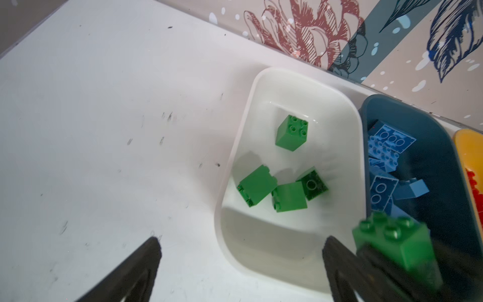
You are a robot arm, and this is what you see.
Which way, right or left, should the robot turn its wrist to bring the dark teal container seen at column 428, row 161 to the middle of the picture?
right
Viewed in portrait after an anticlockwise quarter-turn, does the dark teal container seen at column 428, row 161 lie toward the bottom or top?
top
